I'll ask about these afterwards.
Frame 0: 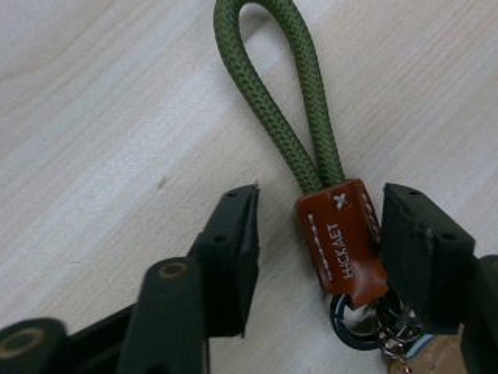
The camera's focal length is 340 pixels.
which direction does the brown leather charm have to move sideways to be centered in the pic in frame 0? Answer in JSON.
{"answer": "left"}
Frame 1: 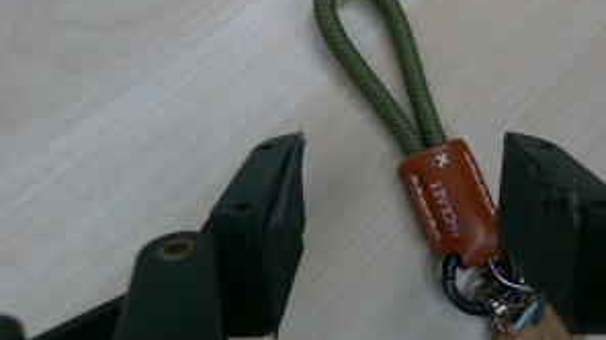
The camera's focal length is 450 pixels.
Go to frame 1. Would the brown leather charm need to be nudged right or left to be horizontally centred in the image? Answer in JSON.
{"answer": "left"}
